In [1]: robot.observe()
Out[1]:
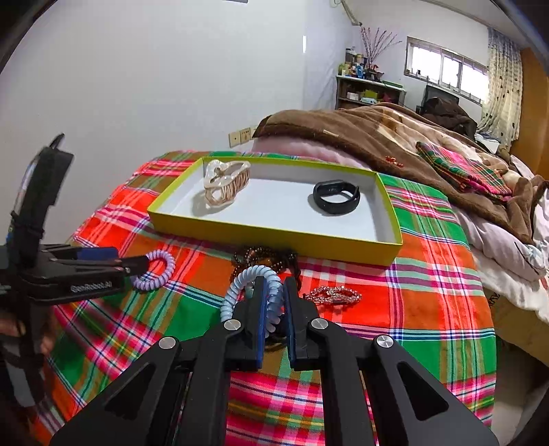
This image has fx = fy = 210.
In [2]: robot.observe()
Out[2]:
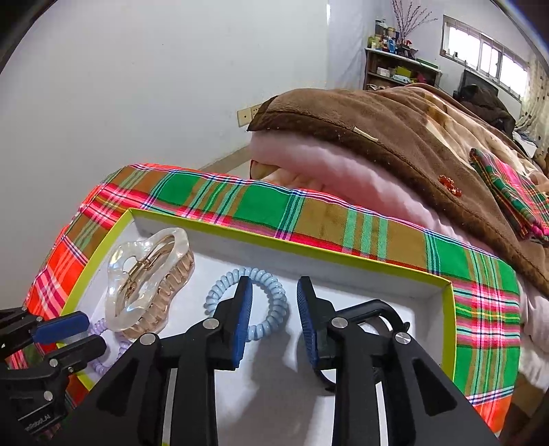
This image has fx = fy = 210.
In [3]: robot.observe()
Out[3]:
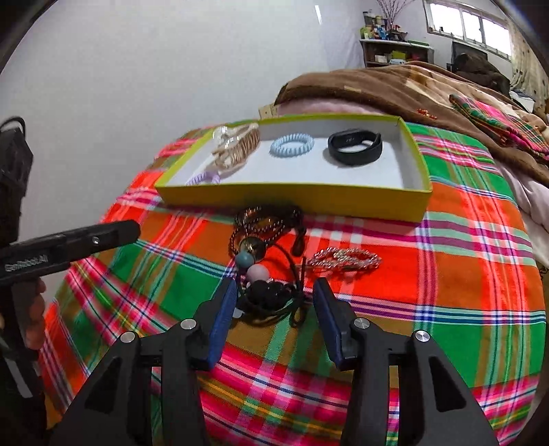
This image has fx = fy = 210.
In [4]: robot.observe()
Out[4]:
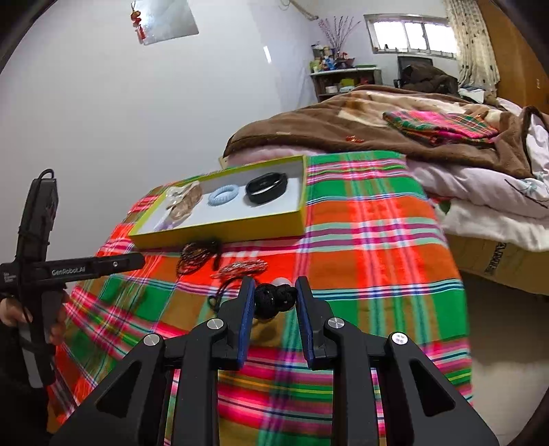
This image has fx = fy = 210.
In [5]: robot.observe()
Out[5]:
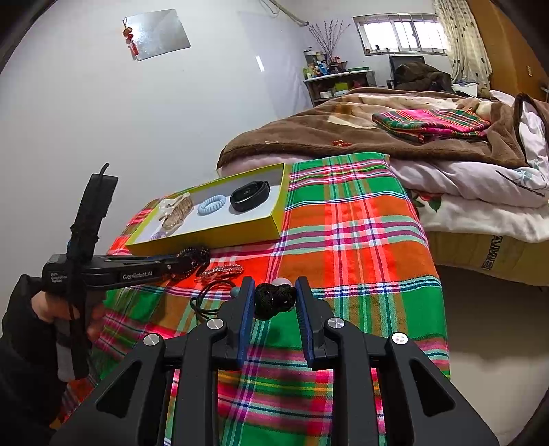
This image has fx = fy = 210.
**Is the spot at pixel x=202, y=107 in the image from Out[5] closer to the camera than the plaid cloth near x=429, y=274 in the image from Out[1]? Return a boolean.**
False

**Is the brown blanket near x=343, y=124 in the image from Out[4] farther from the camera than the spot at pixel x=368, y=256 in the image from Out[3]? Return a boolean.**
True

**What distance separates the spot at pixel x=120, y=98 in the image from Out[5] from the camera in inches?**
27.8 inches.

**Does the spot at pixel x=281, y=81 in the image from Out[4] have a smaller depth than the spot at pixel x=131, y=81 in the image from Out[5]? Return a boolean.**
False

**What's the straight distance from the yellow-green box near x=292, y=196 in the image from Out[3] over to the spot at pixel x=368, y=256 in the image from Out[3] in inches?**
2.9 inches.

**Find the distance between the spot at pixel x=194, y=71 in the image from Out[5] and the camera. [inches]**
38.7 inches.

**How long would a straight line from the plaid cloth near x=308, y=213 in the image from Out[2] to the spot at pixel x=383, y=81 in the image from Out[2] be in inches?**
85.3 inches.

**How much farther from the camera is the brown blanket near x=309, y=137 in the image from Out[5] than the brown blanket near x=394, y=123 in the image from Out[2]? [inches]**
9.4 inches.

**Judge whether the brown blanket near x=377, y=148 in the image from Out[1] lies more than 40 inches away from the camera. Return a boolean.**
False

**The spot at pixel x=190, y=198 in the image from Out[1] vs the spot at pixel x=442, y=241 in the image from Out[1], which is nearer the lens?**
The spot at pixel x=442, y=241 in the image from Out[1].

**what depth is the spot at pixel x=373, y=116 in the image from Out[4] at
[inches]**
25.1 inches.

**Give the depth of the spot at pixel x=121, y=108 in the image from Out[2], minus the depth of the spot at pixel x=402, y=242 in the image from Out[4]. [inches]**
13.8 inches.

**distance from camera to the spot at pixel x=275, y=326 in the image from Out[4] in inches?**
6.2 inches.

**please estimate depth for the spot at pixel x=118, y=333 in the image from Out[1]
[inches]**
5.5 inches.

